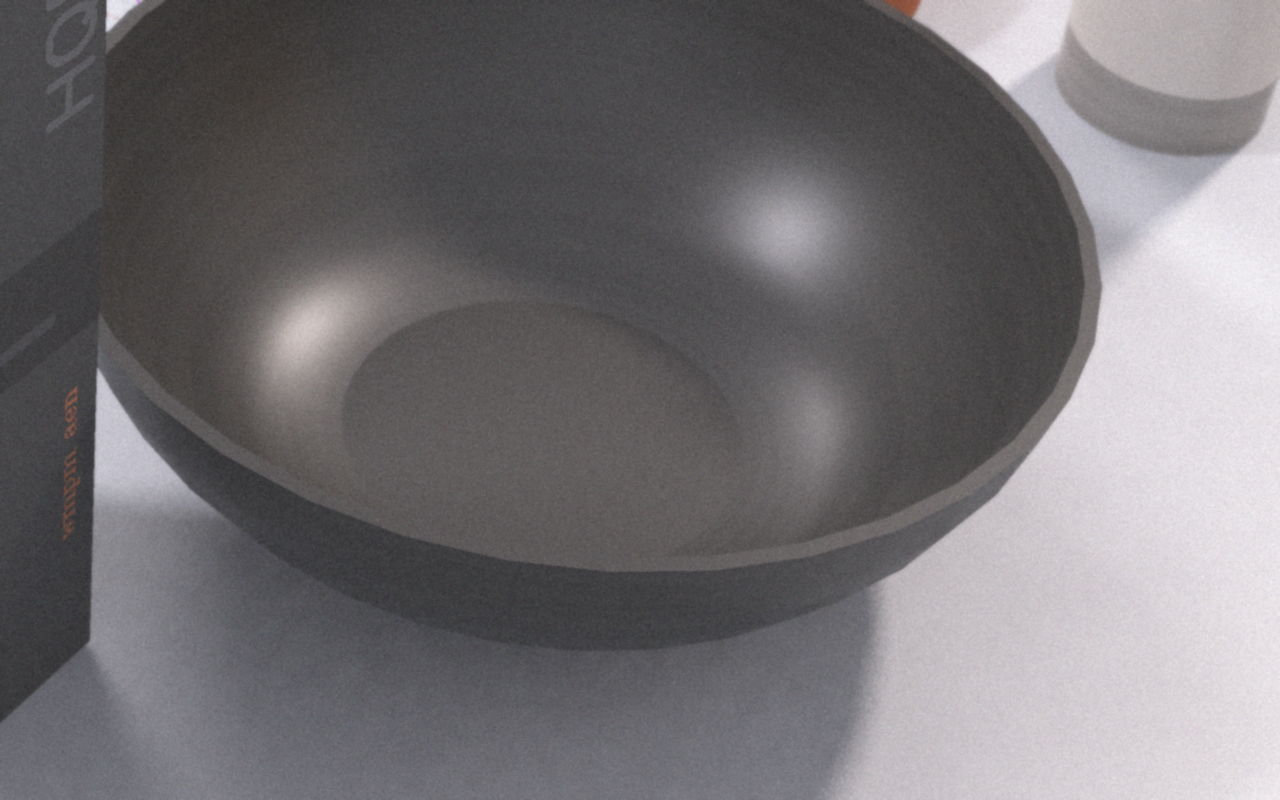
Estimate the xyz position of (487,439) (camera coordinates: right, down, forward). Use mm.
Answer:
(-27, 7, 554)

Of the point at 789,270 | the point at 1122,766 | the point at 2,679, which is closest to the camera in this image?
the point at 2,679

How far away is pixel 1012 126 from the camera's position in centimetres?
55.8

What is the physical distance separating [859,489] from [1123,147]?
0.476 feet

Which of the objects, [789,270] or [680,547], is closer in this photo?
[680,547]

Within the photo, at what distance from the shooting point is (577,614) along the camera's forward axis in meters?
0.468

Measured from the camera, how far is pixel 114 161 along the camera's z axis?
0.538 meters

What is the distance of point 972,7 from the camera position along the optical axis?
68.8cm

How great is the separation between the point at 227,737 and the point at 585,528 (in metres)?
0.077

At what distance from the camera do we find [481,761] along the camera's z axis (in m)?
0.502

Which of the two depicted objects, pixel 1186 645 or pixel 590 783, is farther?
pixel 1186 645

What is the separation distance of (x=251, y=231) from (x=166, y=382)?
0.050 m

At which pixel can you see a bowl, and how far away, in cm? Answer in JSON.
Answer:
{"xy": [583, 298], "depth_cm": 58.7}

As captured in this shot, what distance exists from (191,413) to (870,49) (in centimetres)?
17.1

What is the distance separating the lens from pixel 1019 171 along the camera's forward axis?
555 millimetres

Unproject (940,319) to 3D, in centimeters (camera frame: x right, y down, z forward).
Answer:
(5.5, -1.5, 56.3)

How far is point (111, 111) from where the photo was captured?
1.766 feet

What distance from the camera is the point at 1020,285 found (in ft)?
1.798
